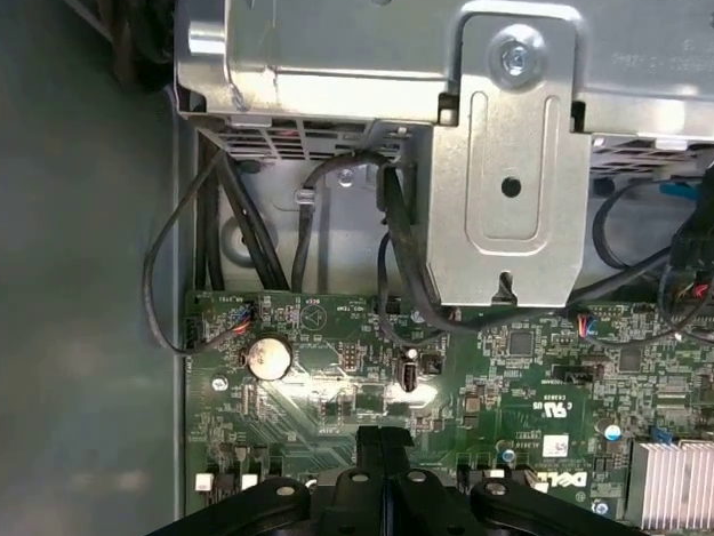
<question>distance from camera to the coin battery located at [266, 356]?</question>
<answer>It's about 0.211m away.</answer>
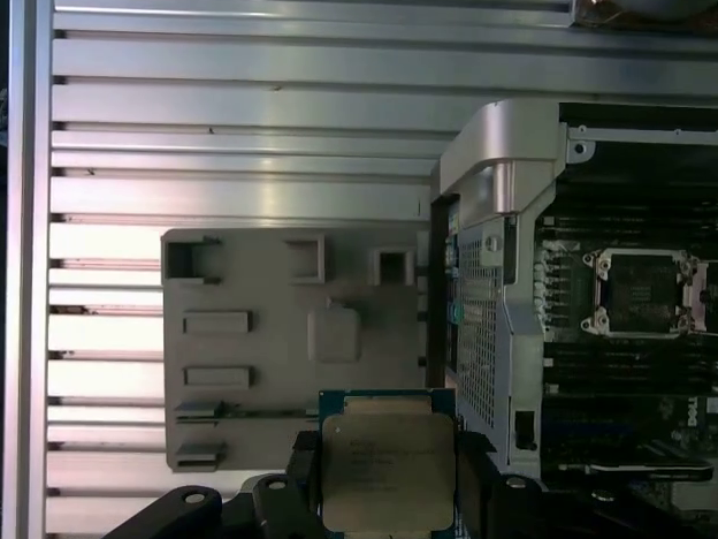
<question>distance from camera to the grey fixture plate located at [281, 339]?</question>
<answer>It's about 0.389m away.</answer>
